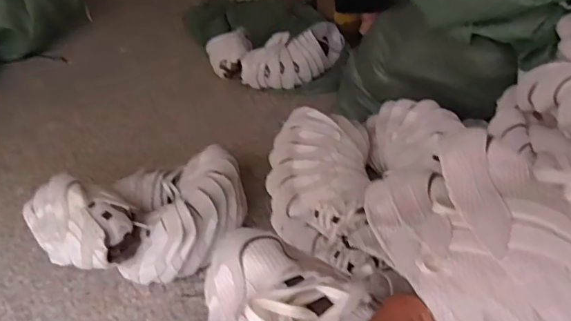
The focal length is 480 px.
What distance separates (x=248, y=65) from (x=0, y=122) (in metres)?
0.76

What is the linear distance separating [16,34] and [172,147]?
0.70 m

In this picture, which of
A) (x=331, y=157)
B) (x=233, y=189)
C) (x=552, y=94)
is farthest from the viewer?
(x=233, y=189)

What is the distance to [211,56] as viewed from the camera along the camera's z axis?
5.380 ft

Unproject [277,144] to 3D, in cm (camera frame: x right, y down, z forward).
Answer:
(-1.6, -3.4, 102.8)

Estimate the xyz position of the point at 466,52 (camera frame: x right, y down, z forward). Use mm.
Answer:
(379, -227, 1004)

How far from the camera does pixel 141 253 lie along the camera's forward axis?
39.21 inches

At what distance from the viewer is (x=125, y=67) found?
5.585 feet

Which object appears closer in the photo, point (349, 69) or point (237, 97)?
point (349, 69)

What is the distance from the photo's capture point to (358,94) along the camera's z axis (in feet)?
4.47

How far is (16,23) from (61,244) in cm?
101.8

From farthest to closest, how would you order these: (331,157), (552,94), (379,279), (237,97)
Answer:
(237,97) > (331,157) > (552,94) > (379,279)

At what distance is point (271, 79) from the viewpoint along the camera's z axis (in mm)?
1547

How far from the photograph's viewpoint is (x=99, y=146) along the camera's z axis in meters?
1.41

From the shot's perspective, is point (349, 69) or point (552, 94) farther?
point (349, 69)

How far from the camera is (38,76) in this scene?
1638 millimetres

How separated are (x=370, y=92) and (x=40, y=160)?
0.92m

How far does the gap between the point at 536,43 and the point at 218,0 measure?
1504 millimetres

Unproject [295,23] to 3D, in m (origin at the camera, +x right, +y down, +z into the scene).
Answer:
(0.039, -0.549, 1.925)

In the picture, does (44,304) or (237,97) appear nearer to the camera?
(44,304)

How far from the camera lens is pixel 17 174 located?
1.29 m

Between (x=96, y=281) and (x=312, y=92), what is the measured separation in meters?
0.88

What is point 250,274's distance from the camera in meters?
0.41
